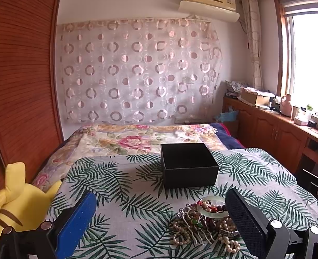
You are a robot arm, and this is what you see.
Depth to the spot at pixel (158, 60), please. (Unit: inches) approx. 79.6 inches
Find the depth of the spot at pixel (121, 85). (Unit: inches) approx. 81.4 inches
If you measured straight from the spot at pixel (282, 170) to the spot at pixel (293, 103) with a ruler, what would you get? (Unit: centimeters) approx. 142.1 centimeters
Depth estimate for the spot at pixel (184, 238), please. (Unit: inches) approx. 8.9 inches
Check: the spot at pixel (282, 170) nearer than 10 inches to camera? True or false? false
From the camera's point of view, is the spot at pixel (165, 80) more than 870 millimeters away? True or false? true
